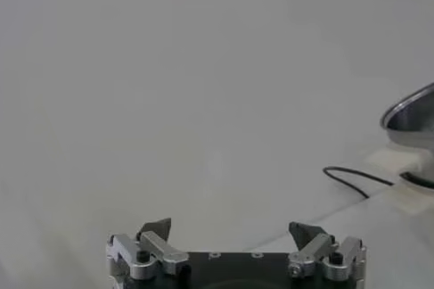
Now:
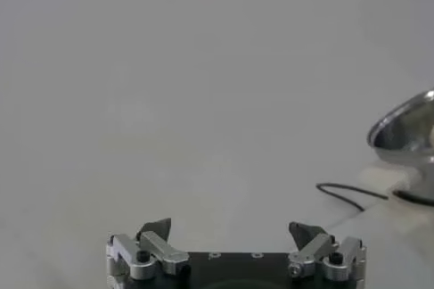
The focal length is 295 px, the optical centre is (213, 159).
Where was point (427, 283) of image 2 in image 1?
[427, 268]
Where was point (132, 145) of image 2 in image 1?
[141, 117]
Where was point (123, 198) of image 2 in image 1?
[130, 169]
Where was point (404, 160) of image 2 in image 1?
[417, 142]
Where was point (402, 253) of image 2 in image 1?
[404, 239]
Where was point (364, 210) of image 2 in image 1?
[368, 197]
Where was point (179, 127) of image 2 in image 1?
[189, 101]
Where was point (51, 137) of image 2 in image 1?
[61, 104]
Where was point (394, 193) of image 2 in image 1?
[403, 176]
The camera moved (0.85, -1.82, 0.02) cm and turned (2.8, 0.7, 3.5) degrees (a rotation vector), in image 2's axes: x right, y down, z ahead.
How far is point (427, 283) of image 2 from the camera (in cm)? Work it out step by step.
Match in image 1: (427, 268)
Lens distortion: small
Corrected for the turn = (427, 268) rotated by (-2.8, -0.7, -3.5) degrees = (432, 270)
Shift in y = 270 - 283 = -13 px
Pixels from centre = 270 - 159 = 111 px
Depth = (focal length * move down - pixels from centre * move ahead) / shift = (295 * (-1.82) - 111 * 0.02) / (-13) = (-536.9 - 2.22) / (-13) = -539.12 / (-13) = 41.5 cm
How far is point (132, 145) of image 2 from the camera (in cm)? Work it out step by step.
Match in image 1: (141, 117)
Lens distortion: small
Corrected for the turn = (141, 117) rotated by (-2.8, -0.7, -3.5) degrees = (136, 136)
Shift in y = 136 - 145 = -9 px, too small to triangulate
Depth by eye ≈ 60.3 cm
